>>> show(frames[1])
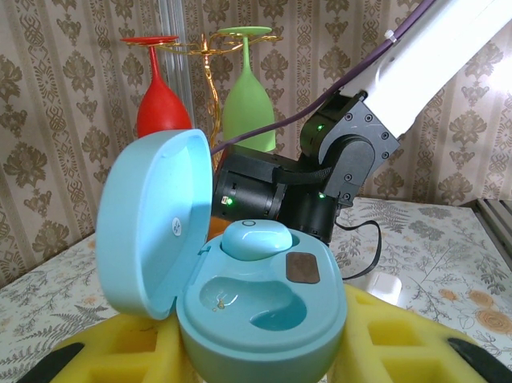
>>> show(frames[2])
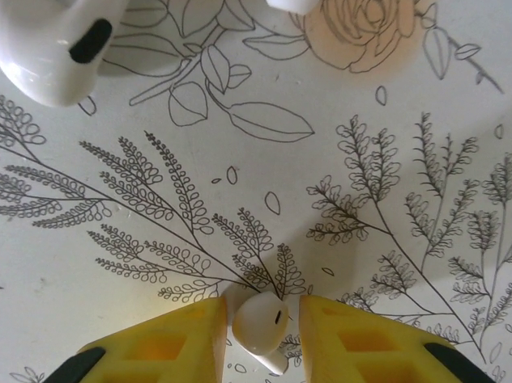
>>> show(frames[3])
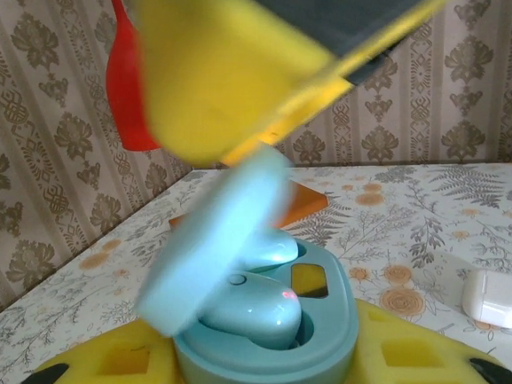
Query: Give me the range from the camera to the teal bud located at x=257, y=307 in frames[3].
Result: ~6.3 cm
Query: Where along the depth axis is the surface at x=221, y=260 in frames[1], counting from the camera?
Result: ~8.5 cm
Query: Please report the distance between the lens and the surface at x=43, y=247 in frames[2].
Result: ~7.6 cm
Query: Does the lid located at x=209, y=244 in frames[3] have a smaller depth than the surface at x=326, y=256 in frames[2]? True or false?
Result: true
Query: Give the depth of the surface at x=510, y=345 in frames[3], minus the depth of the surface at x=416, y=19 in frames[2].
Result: 19.1 cm
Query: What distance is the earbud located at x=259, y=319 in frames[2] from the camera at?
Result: ~8.5 cm
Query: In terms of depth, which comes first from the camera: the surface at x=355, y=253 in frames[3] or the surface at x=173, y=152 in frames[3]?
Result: the surface at x=173, y=152 in frames[3]
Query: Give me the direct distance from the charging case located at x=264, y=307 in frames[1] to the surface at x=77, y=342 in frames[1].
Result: ~3.9 cm
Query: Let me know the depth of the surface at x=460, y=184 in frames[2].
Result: ~8.9 cm
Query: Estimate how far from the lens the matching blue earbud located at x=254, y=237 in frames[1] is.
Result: ~8.8 cm
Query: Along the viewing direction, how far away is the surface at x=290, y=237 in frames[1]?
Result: ~9.3 cm
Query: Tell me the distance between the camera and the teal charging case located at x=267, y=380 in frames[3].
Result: ~5.5 cm
